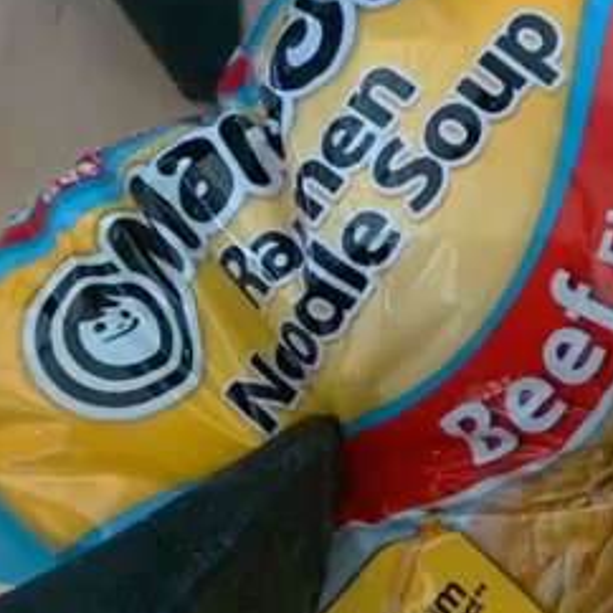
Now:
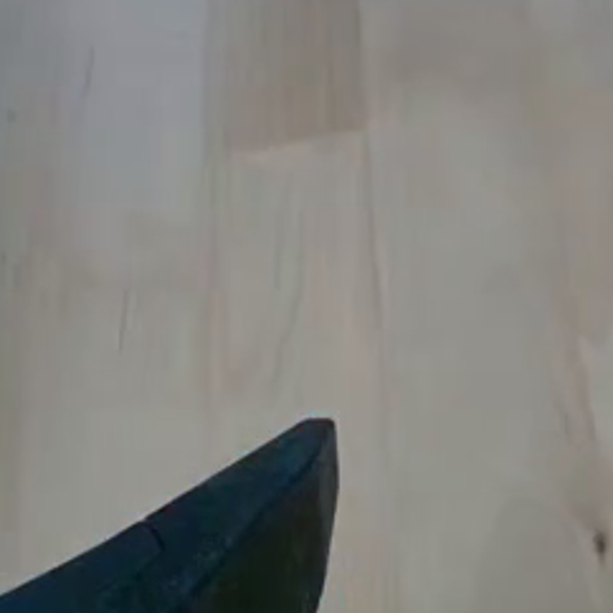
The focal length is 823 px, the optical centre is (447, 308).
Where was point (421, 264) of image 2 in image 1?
hidden
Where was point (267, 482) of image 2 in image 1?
on the gripper
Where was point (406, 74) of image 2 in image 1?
out of view
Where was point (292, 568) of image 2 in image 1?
on the gripper
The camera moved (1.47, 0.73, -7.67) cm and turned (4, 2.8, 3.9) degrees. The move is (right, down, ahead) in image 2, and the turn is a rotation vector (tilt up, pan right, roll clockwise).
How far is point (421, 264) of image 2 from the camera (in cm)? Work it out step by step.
Same point in image 1: hidden, so can't triangulate
Estimated depth ≈ 20.5 cm
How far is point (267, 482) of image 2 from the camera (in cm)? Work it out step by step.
Same point in image 1: it moves with the camera, so can't triangulate
Estimated depth ≈ 8.4 cm
